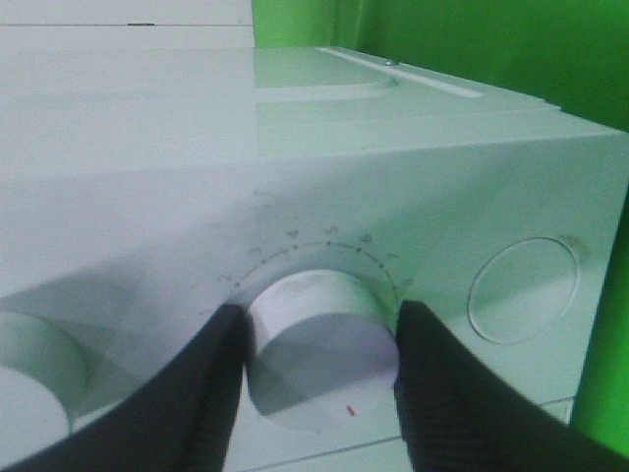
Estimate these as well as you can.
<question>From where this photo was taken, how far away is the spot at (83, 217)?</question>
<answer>approx. 100 mm</answer>
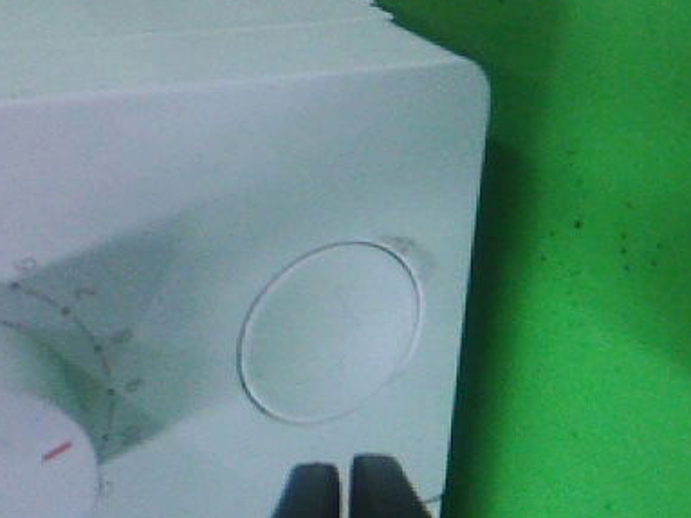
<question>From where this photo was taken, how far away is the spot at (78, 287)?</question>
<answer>approx. 126 mm</answer>
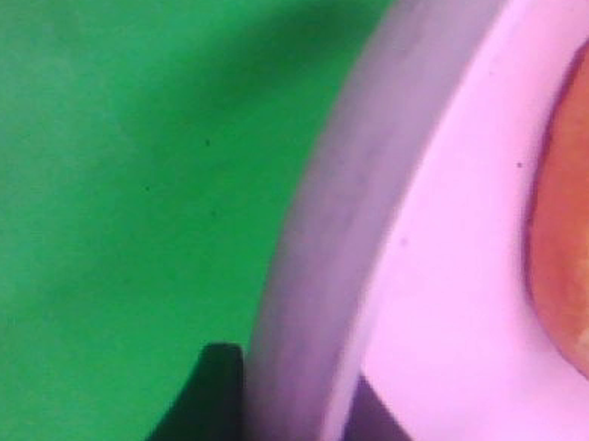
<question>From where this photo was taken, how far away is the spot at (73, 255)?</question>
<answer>approx. 224 mm</answer>
